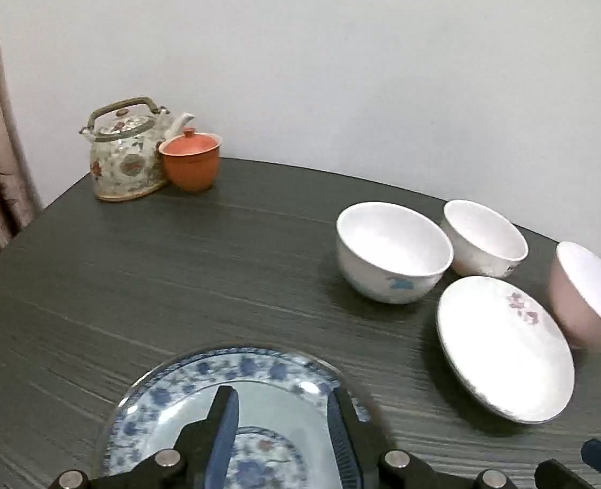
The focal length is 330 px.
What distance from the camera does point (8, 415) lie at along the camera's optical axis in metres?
0.166

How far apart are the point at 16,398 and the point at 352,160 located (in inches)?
20.71

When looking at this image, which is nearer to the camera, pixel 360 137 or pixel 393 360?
pixel 393 360

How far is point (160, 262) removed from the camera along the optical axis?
1.071ft

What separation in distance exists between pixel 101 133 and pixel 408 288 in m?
0.436

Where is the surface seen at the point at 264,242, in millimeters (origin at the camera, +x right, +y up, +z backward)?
(-40, 2, -365)

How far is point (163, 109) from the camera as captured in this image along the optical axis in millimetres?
433

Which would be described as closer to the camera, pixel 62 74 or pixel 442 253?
pixel 442 253

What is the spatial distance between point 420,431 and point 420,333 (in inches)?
3.79

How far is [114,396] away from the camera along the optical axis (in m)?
0.204

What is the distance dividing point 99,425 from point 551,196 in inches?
26.59

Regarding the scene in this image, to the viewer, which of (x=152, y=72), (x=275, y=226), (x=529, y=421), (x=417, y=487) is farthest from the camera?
(x=152, y=72)

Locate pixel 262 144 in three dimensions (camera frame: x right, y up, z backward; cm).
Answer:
(-6.0, 16.5, -52.4)

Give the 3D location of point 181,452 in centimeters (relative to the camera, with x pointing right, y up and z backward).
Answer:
(-3.1, -5.4, -7.0)

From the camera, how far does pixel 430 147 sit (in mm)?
469

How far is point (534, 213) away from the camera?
1.547 ft

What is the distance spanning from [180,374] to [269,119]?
1.354ft

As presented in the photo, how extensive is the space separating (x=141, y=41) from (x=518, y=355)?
69.1 cm

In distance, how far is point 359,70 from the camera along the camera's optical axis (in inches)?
17.01

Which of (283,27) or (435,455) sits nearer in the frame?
(435,455)

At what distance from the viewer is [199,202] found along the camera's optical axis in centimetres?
42.4

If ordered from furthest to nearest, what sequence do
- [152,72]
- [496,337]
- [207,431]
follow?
[152,72] → [496,337] → [207,431]

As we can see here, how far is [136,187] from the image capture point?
42.0 centimetres
